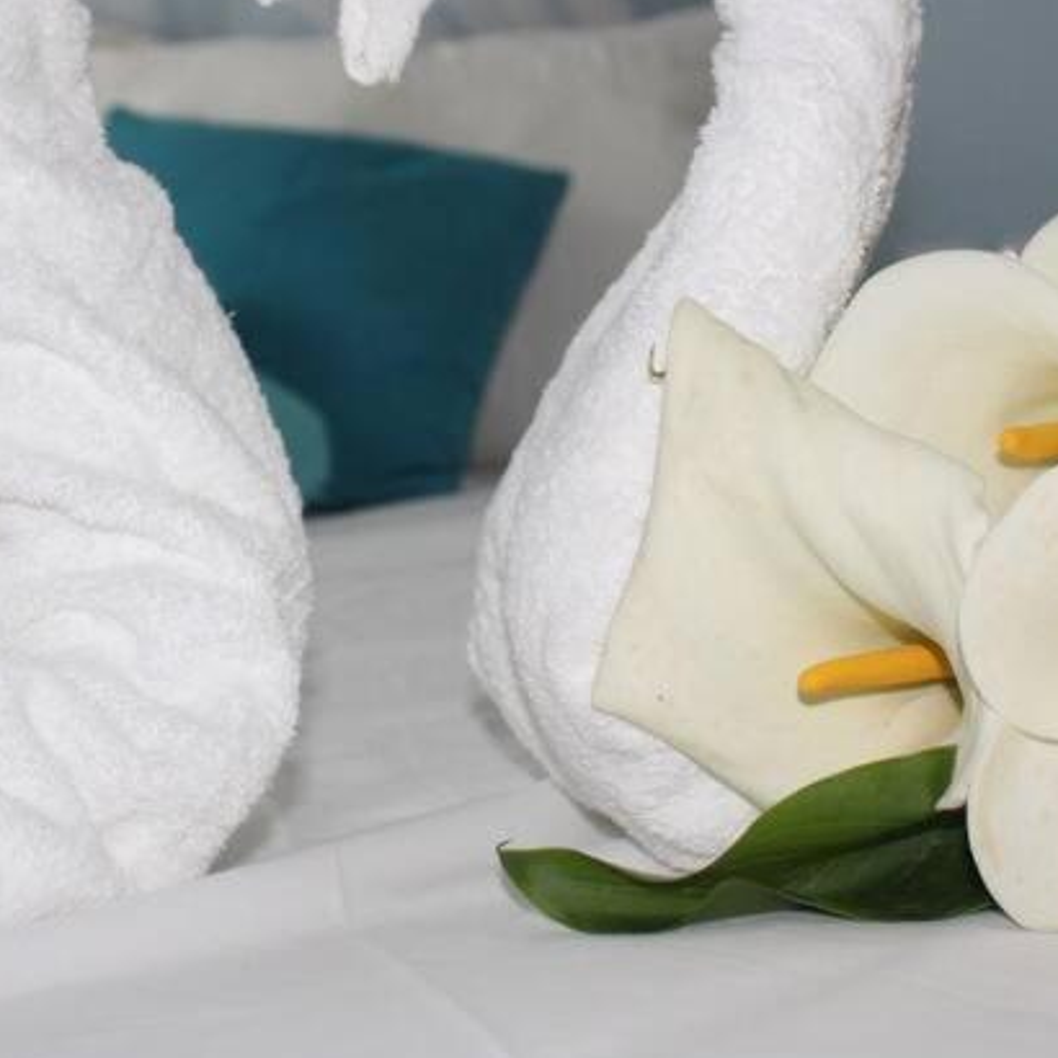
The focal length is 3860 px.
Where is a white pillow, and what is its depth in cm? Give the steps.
Position in the image: (499, 117)
Endpoints: (96, 47), (677, 189)
Size in pixels = √((677 - 96)² + (189 - 47)²) = 598 px
Real size ≈ 34.6 cm
Distance from the camera = focal length · real size / size in pixels = 3860 · 34.6 / 598 = 223.3 cm
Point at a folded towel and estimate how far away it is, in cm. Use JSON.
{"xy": [741, 179], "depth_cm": 111.2}
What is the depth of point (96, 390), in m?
1.149
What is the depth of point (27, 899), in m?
1.057
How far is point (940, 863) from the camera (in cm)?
103.9
